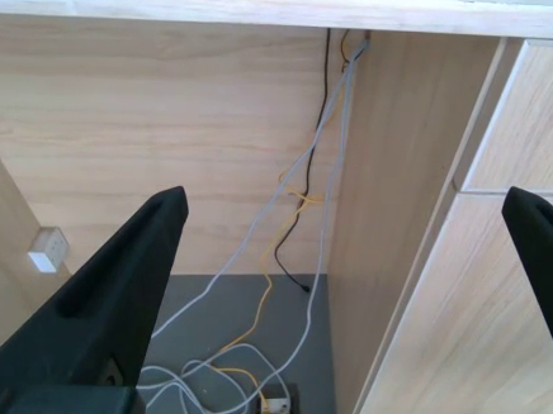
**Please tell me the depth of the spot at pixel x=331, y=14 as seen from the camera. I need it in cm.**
24 cm

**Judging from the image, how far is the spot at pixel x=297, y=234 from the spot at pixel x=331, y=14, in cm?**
83 cm

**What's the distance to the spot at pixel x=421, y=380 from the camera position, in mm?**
584 mm

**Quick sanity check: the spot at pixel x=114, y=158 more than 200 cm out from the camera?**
no

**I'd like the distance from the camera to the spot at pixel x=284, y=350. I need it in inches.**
41 in

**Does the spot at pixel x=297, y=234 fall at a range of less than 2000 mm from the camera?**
yes

